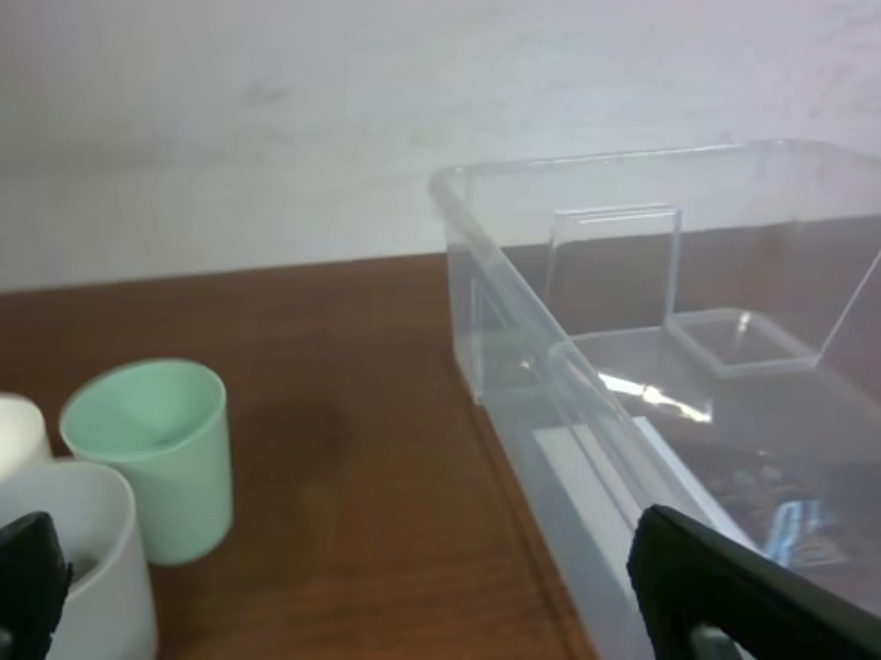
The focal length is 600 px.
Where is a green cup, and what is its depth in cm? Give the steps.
Position in the image: (142, 424)
Endpoints: (114, 371), (227, 529)
Size in pixels = √((227 − 114)² + (529 − 371)²) = 194 px
True size ≈ 10.1 cm
Depth = focal length × true size / size in pixels = 600 × 10.1 / 194 = 31.2 cm
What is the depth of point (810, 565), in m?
0.278
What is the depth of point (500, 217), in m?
0.420
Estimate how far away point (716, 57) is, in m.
0.566
